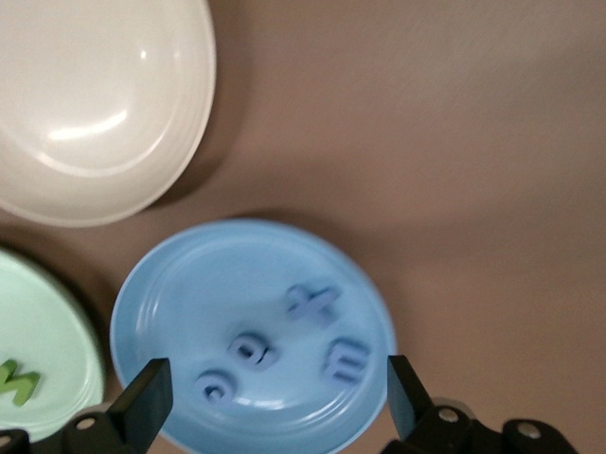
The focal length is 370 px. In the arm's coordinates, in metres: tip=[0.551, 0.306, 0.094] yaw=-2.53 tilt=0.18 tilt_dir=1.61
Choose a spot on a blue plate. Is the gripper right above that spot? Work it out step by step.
Blue plate: at (270, 325)
Where the gripper would land: (300, 279)
Offset right in the image ≈ -0.023 m
Offset up in the image ≈ -0.038 m
Image right, in the arm's axes = (cos(yaw), sin(yaw)) = (cos(-2.53), sin(-2.53)) = (-0.819, -0.574)
Image up, in the arm's axes = (-sin(yaw), cos(yaw)) = (0.574, -0.819)
Move = offset right * image right + offset up * image up = -0.023 * (-0.819, -0.574) + (-0.038) * (0.574, -0.819) = (-0.003, 0.044) m
Target = tip + move = (0.551, 0.306) + (-0.003, 0.044) = (0.548, 0.350) m
Distance to move = sqrt((-0.003)^2 + 0.044^2) = 0.044 m
Lined up (within 0.02 m)? 0.044 >= 0.02, so no
